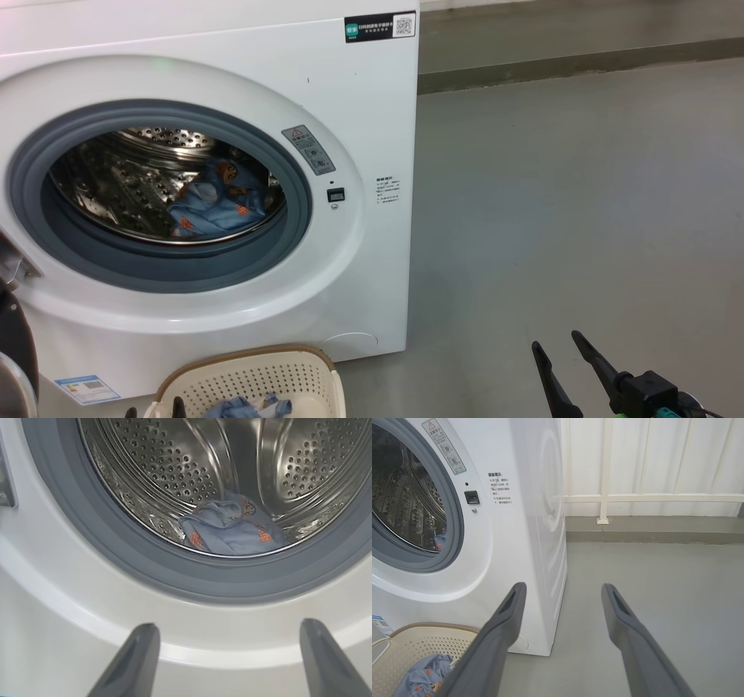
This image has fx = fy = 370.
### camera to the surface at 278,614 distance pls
381 mm

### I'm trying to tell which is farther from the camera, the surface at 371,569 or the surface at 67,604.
the surface at 67,604

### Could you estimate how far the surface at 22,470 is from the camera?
329 mm

